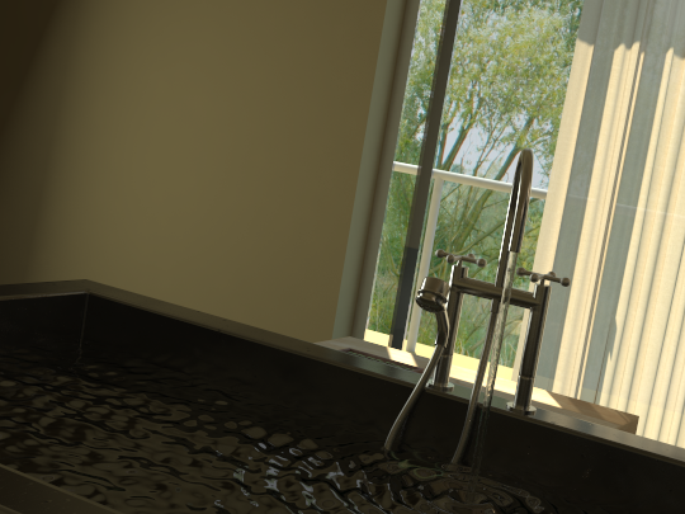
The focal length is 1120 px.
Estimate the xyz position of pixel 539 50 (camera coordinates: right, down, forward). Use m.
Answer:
(0.78, -0.82, 4.41)

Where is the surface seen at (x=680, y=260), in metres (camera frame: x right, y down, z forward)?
(1.20, 0.01, 3.93)

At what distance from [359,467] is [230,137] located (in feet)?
10.6

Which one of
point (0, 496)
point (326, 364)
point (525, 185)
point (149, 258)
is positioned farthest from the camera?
point (149, 258)

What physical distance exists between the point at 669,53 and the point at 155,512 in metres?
2.97

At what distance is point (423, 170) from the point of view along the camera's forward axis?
469 centimetres

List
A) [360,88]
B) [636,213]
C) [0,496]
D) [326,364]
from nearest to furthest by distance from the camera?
[0,496], [326,364], [636,213], [360,88]

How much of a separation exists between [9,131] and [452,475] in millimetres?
4274

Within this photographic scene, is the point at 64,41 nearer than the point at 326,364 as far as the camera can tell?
No

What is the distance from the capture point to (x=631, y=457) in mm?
1846

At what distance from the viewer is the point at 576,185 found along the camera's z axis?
414 cm

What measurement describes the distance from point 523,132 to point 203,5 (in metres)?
1.59

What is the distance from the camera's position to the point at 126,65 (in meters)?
5.27

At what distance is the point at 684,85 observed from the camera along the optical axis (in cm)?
392

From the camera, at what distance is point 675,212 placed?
3955mm

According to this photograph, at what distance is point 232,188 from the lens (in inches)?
196

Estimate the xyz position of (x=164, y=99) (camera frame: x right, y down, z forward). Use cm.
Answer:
(-81, -72, 516)

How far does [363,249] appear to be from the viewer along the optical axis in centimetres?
481

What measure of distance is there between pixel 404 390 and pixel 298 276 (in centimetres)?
278

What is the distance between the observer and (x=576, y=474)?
1894 millimetres

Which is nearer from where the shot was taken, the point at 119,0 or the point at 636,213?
the point at 636,213

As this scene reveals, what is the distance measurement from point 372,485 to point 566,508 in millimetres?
323

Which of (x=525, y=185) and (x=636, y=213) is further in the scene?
(x=636, y=213)
